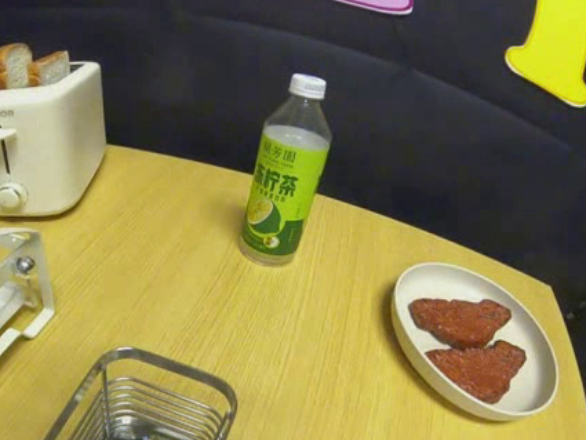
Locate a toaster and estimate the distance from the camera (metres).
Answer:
[29, 145], 0.379 metres

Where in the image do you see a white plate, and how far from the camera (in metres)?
(528, 331), 0.435 metres

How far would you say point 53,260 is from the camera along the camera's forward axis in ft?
1.26

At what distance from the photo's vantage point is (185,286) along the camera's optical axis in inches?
15.38

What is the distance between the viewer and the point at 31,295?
1.013 ft

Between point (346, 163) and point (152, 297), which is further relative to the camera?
point (346, 163)

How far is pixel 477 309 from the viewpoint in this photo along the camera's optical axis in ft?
1.45

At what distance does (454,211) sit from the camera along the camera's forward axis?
2.353 ft

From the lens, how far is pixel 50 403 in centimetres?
24.7

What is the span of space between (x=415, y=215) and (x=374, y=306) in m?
0.34

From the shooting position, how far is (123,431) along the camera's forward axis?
22.7 cm

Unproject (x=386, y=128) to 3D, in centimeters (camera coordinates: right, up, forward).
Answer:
(14.4, 16.1, 65.8)

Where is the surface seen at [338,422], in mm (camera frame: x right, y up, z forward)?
(40, -161, 295)

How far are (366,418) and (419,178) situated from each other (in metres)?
0.48

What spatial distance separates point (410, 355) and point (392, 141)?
1.339 ft

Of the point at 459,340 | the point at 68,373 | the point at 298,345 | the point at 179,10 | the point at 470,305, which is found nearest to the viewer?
the point at 68,373

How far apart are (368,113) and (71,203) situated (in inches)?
17.02

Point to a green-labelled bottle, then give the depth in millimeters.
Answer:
(288,180), 400 millimeters

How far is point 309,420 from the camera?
29.0 cm

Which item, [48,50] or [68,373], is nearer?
[68,373]
